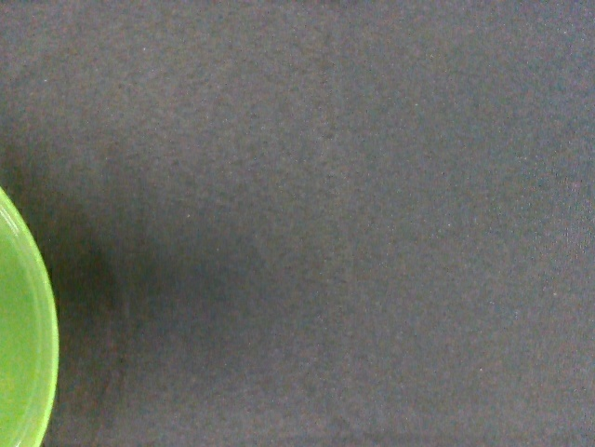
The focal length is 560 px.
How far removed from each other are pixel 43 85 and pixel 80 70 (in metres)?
0.02

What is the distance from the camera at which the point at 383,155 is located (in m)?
0.23

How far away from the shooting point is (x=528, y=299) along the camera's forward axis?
22.5 centimetres

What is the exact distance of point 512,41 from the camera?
8.88 inches

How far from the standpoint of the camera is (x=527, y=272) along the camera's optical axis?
0.23 meters

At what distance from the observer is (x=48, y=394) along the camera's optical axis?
0.20 m

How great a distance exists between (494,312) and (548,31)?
0.11 m

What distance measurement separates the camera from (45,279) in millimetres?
205

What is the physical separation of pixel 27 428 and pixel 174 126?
0.13m

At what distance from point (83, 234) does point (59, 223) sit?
0.033 feet

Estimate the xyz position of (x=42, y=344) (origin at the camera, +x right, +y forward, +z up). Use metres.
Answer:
(-0.095, 0.211, -0.044)

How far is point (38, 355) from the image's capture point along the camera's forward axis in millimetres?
214

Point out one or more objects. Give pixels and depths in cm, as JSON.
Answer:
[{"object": "green plate", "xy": [23, 344], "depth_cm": 21.9}]

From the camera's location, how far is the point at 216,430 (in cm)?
22.5

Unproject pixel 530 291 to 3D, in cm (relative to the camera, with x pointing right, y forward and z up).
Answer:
(9.2, 22.6, -2.7)
